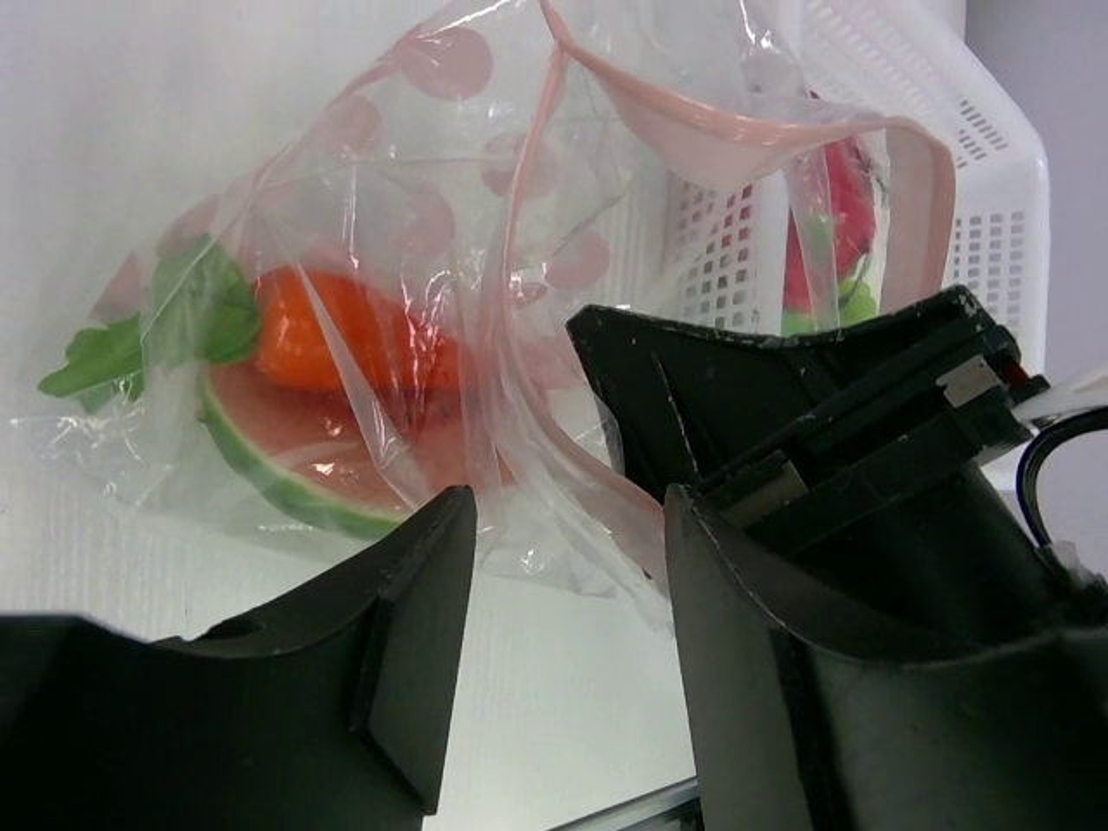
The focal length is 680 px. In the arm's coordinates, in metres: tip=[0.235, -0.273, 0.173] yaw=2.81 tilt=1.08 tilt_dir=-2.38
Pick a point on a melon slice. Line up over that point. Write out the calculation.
Melon slice: pixel (295, 442)
Where the gripper would land: (335, 476)
Gap right in the image: about -0.013 m
Gap up in the image: about 0.013 m
Image right, in the arm's axes = (cos(yaw), sin(yaw)) = (cos(2.81), sin(2.81)) = (-0.946, 0.326)
Image up, in the arm's axes = (-sin(yaw), cos(yaw)) = (-0.326, -0.946)
Move = gap right * image right + gap up * image up = -0.013 * (-0.946, 0.326) + 0.013 * (-0.326, -0.946) = (0.008, -0.017) m
Target = tip + move = (0.235, -0.273) + (0.008, -0.017) = (0.243, -0.290) m
Length of the move = sqrt(0.008^2 + (-0.017)^2) = 0.019 m
Already lined up (within 0.02 m)? 0.019 < 0.02, so yes
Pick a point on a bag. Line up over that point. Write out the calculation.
Bag: pixel (333, 347)
Where the gripper would land: (335, 476)
Gap right in the image: about -0.008 m
Gap up in the image: about 0.046 m
Image right, in the arm's axes = (cos(yaw), sin(yaw)) = (cos(2.81), sin(2.81)) = (-0.946, 0.326)
Image up, in the arm's axes = (-sin(yaw), cos(yaw)) = (-0.326, -0.946)
Move = gap right * image right + gap up * image up = -0.008 * (-0.946, 0.326) + 0.046 * (-0.326, -0.946) = (-0.007, -0.046) m
Target = tip + move = (0.235, -0.273) + (-0.007, -0.046) = (0.228, -0.319) m
Length of the move = sqrt((-0.007)^2 + (-0.046)^2) = 0.047 m
Already lined up (within 0.02 m)? 0.047 >= 0.02, so no
